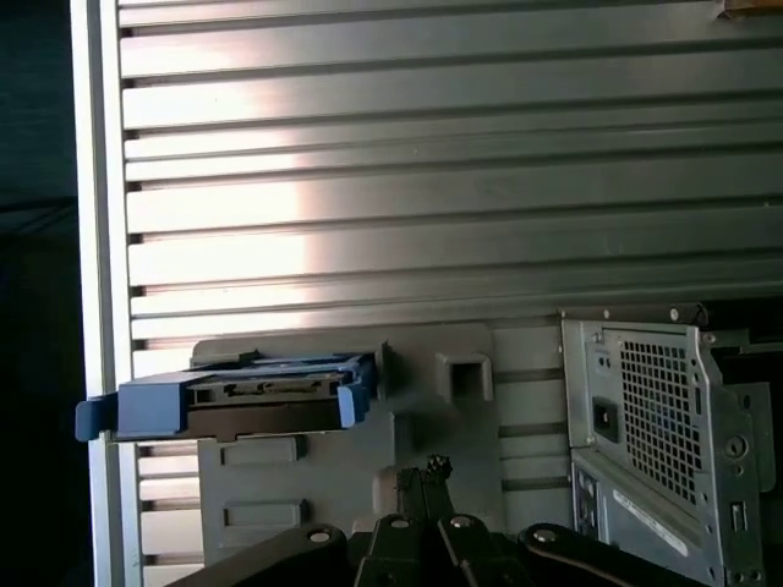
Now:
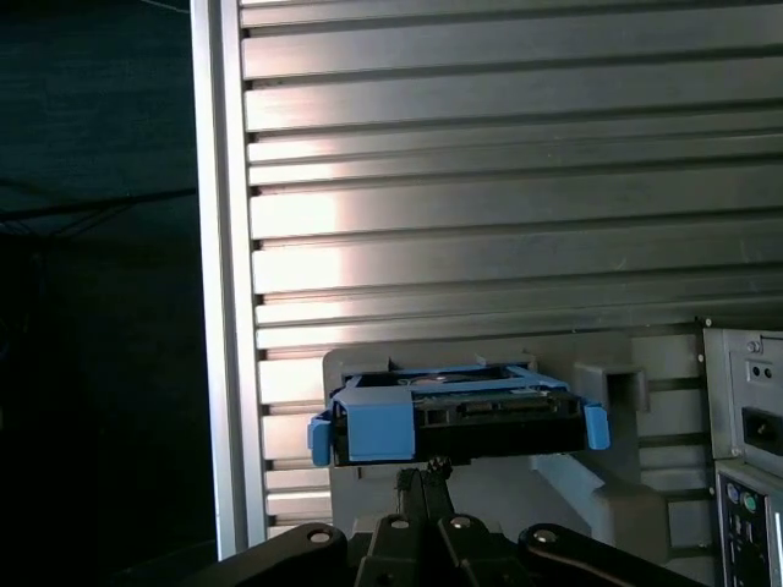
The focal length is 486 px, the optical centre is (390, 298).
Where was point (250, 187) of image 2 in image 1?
[127, 183]
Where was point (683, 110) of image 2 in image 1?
[550, 107]
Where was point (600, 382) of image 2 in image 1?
[445, 371]
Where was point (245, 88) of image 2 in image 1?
[123, 87]
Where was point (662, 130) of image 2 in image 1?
[528, 126]
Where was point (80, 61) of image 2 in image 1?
[44, 60]
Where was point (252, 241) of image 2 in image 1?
[129, 235]
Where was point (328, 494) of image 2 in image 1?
[197, 481]
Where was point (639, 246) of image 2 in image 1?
[504, 240]
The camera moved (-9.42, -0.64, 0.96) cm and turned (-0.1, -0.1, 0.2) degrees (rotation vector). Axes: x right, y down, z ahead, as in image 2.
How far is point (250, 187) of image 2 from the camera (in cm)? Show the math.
Match in image 1: (127, 183)
Lens distortion: small
Corrected for the turn = (127, 183) rotated by (0.1, 0.1, -0.2) degrees = (128, 183)
Disparity in x = 128 - 250 = -122 px
Pixels from centre = 128 - 390 = -262 px
Depth = (focal length × move right - pixels from centre × move ahead) / disparity = (486 × (-9.42) - (-262) × 0.96) / (-122) = (-4578.12 - (-251.52)) / (-122) = -4326.6 / (-122) = 35.5 cm
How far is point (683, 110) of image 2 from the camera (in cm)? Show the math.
Match in image 1: (550, 107)
Lens distortion: small
Corrected for the turn = (550, 107) rotated by (0.1, 0.1, -0.2) degrees = (550, 105)
Disparity in x = 550 - 683 = -133 px
Pixels from centre = 550 - 390 = 160 px
Depth = (focal length × move right - pixels from centre × move ahead) / disparity = (486 × (-9.42) - 160 × 0.96) / (-133) = (-4578.12 - 153.6) / (-133) = -4731.72 / (-133) = 35.6 cm
